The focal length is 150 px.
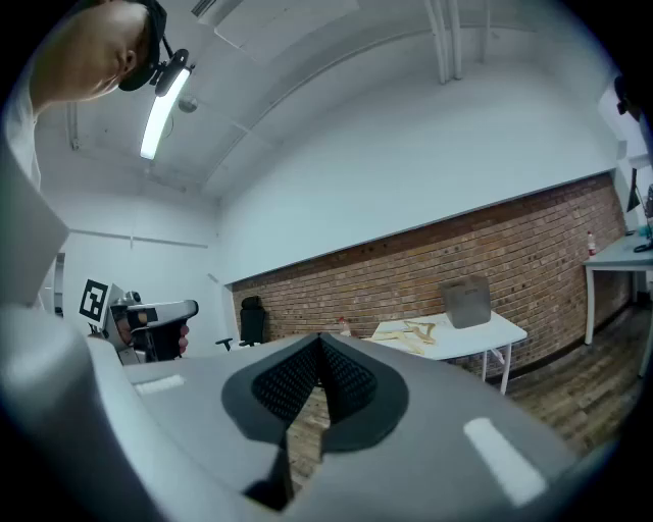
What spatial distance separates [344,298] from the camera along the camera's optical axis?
4.517ft

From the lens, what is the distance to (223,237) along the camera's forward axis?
2391 mm

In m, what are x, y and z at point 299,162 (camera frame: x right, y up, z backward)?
(-0.272, 1.096, -1.596)

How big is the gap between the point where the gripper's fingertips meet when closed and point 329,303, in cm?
140.3

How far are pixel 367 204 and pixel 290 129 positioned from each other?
153.9 cm

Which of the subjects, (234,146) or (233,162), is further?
(233,162)

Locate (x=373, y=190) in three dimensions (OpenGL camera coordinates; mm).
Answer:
(412, 550, -1158)

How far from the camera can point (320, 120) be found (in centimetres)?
149.3

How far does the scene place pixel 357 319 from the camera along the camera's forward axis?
1.295m

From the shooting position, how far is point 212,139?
147.8cm

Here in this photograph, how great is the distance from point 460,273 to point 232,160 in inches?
119.79

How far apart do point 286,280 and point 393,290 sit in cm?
116.0

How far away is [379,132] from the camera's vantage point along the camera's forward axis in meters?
1.138

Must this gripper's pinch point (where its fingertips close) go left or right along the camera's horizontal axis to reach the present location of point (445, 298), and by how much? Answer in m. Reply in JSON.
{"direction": "right", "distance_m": 0.802}

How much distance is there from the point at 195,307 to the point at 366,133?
68.00 inches

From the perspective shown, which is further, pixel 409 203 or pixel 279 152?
pixel 279 152

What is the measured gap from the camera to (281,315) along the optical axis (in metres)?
1.770

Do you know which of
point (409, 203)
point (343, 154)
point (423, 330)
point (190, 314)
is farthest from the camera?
point (343, 154)

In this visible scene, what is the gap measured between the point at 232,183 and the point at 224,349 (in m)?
2.851

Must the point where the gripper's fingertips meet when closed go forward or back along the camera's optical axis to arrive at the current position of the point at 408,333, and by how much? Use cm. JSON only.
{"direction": "forward", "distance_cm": 71.3}

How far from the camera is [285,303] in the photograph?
5.737 feet

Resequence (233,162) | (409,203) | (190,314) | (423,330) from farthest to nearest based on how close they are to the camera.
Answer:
(233,162), (409,203), (423,330), (190,314)

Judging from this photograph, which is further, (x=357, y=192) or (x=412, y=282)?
(x=357, y=192)

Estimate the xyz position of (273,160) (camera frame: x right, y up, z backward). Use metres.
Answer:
(-0.670, 1.326, -1.844)

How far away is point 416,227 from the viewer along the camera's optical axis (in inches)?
39.98

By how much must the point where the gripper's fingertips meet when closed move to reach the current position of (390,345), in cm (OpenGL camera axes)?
(37.5, -42.8, -63.4)

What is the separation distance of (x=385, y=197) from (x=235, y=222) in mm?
2179
